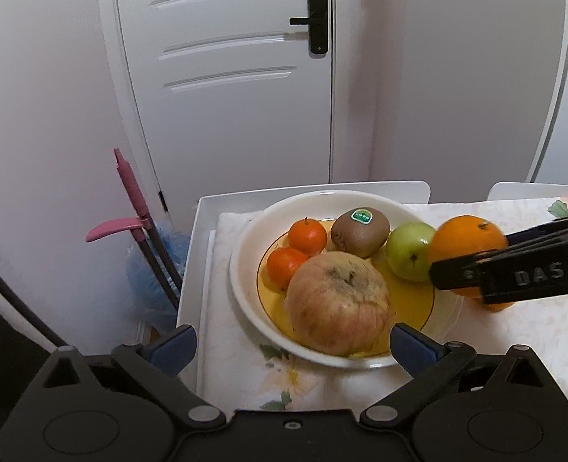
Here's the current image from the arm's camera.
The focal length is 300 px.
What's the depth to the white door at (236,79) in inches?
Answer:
40.0 inches
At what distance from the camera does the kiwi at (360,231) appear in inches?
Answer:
10.4 inches
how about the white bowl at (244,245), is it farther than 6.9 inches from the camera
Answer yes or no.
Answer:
yes
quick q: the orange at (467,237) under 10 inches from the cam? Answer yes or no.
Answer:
yes
